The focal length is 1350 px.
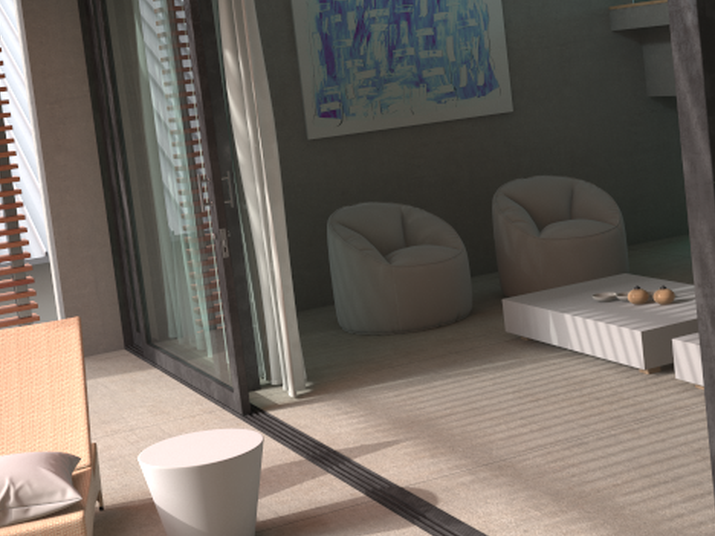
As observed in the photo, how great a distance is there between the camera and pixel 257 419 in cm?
711

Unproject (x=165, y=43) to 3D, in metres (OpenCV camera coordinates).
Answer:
(-1.04, -1.23, 7.41)

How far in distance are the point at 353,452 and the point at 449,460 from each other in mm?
519

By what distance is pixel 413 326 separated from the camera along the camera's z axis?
8.67m

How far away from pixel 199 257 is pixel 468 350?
1692 millimetres

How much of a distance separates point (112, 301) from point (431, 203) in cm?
250

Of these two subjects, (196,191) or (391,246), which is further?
(391,246)

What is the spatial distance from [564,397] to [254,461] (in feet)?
6.79

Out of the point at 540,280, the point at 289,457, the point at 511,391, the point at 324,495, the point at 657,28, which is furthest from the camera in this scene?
the point at 657,28

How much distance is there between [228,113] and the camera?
24.7 feet

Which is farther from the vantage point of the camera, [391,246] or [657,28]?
[657,28]

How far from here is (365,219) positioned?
9.11m

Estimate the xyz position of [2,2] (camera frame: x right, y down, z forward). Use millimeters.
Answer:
(-4412, -3320, 17018)

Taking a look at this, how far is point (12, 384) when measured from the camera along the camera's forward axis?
5811 millimetres

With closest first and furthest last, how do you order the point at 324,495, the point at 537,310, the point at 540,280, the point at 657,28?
the point at 324,495, the point at 537,310, the point at 540,280, the point at 657,28

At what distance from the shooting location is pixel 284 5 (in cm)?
966

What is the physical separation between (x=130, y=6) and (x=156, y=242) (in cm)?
142

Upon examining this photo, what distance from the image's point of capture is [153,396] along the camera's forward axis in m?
7.95

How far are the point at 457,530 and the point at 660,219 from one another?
6.57 m

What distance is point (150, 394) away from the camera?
8.00 m

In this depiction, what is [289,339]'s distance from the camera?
742 centimetres

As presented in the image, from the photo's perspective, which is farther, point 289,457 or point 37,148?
point 37,148

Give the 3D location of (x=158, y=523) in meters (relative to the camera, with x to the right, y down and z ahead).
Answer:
(-0.81, 1.04, 5.70)
